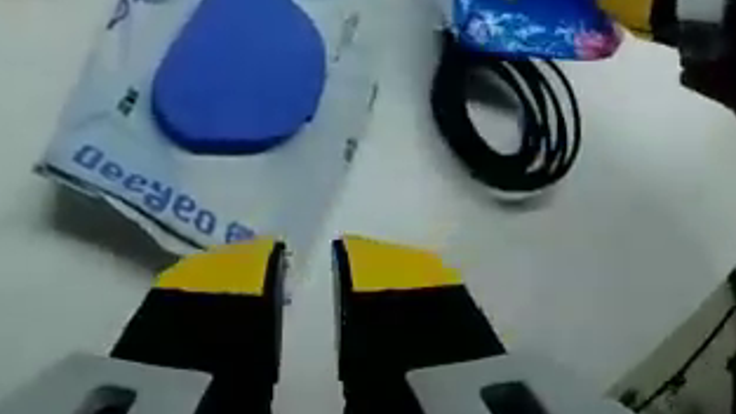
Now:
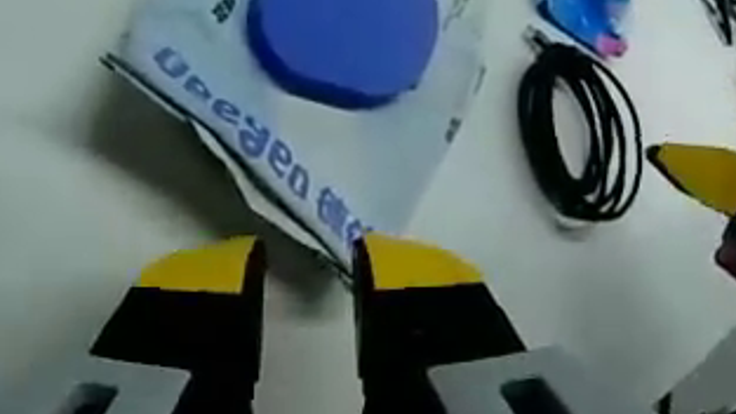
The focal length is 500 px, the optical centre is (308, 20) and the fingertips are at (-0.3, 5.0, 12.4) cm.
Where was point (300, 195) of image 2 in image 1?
[207, 233]
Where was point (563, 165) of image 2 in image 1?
[490, 148]
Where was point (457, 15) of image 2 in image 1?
[347, 42]
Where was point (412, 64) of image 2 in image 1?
[305, 100]
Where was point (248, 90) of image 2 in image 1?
[156, 160]
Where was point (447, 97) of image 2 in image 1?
[343, 120]
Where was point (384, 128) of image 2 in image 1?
[283, 161]
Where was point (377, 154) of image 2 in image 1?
[279, 185]
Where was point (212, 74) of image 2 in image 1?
[124, 155]
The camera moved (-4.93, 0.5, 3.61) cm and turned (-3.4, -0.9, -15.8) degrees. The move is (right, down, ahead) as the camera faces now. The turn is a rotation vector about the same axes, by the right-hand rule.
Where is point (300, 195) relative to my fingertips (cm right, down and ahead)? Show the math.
Same point in image 1: (207, 233)
Lens distortion: too large to triangulate
Depth by eye ≈ 13.2 cm
Right of the camera ≈ -0.2 cm
Down from the camera ≈ 4.8 cm
From the fingertips = (right, down, depth) − fingertips = (-0.2, 4.8, 13.2) − (-0.3, 5.0, 12.4) = (0.1, -0.2, 0.8) cm
Between the fingers? maybe
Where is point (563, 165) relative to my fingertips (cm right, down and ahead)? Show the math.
Same point in image 1: (490, 148)
Lens distortion: too large to triangulate
Depth by eye ≈ 22.4 cm
Right of the camera ≈ 13.0 cm
Down from the camera ≈ 7.4 cm
From the fingertips = (right, down, depth) − fingertips = (13.0, 7.4, 22.4) − (-0.3, 5.0, 12.4) = (13.3, 2.4, 10.0) cm
Between the fingers? no
